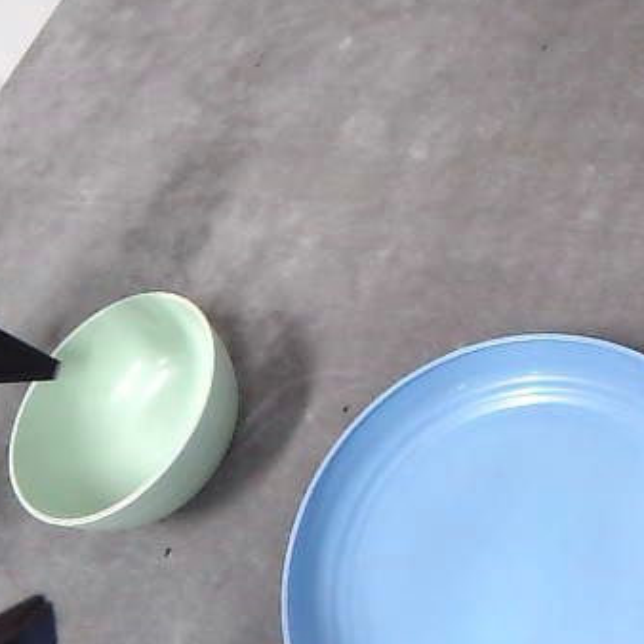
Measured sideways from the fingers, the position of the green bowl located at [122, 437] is 14.6 centimetres to the left.
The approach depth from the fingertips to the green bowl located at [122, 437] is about 36.5 centimetres.
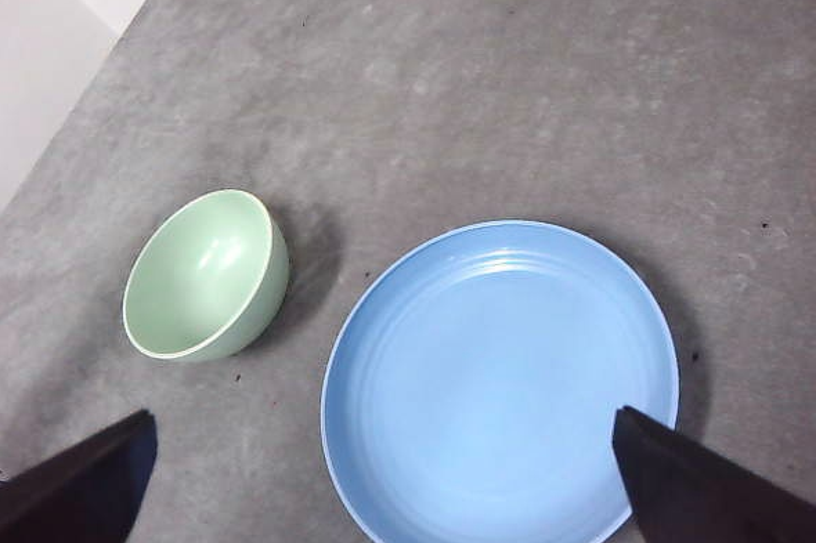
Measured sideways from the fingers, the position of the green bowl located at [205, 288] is 14.7 centimetres to the left.
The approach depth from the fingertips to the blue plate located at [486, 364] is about 22.0 centimetres.
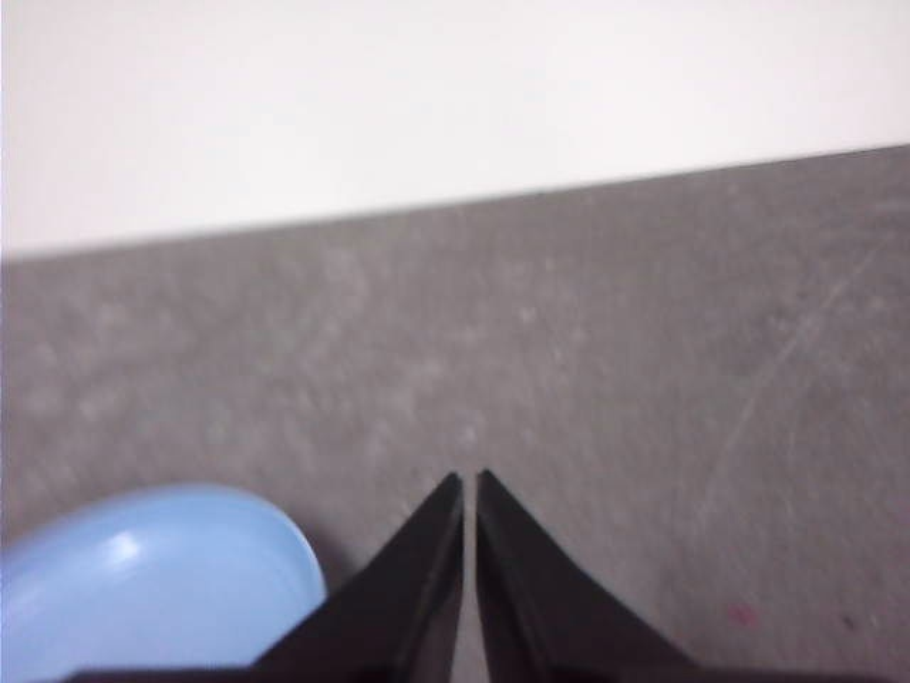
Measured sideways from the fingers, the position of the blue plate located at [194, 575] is 13.4 centimetres to the left.
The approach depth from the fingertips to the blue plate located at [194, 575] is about 14.8 centimetres.
